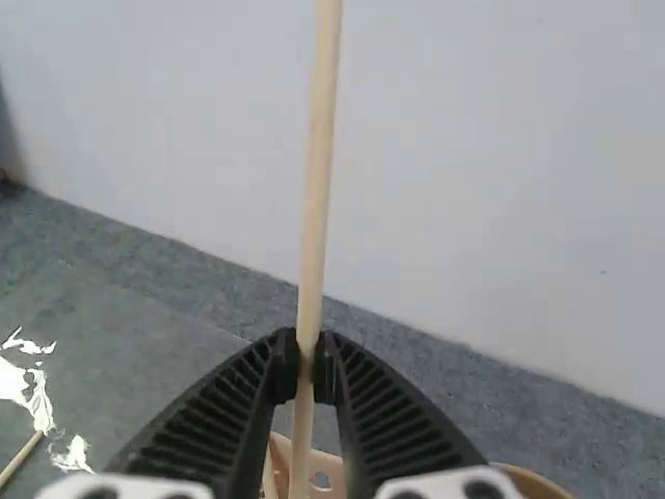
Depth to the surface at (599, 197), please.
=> It's 355 mm away.
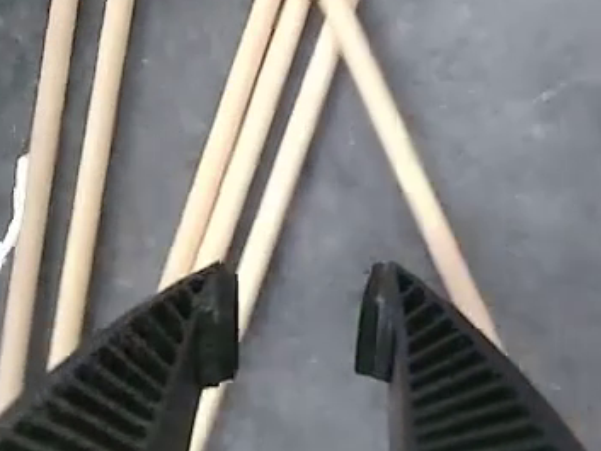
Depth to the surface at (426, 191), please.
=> It's 169 mm away.
